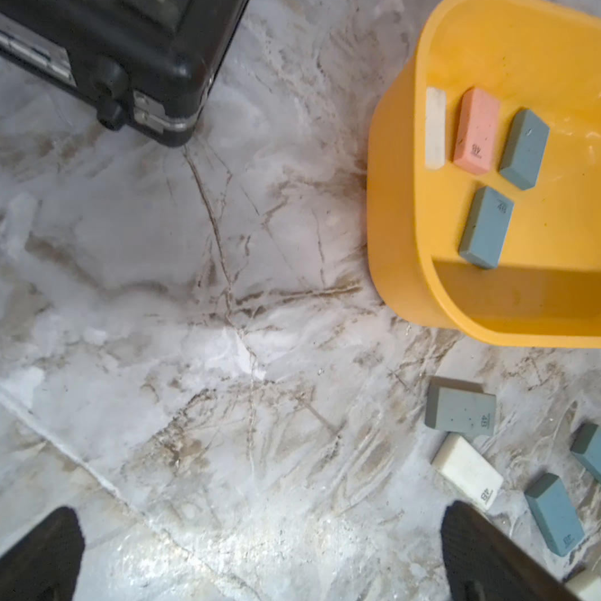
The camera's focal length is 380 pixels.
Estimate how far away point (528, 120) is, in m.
0.253
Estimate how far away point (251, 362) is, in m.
0.211
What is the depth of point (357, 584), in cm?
22.2
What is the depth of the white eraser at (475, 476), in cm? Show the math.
Real size ≈ 4.6 cm
Endpoints: (441, 446), (496, 494)
Apparent size = √((496 − 441)² + (494 − 446)²) = 73 px
Distance from the camera = focal length × real size / apparent size = 380 × 4.6 / 73 = 23.9 cm
